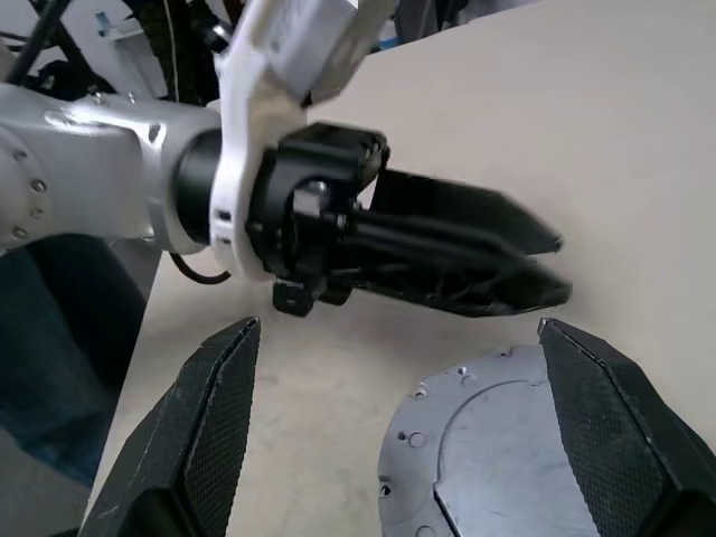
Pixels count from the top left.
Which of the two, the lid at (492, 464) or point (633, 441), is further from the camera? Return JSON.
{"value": "lid at (492, 464)"}
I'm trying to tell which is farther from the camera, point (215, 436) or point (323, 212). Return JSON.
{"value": "point (323, 212)"}
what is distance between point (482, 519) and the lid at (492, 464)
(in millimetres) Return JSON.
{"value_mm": 15}
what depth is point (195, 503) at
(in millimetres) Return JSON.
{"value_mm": 64}
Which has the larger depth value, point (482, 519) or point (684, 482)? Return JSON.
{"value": "point (482, 519)"}
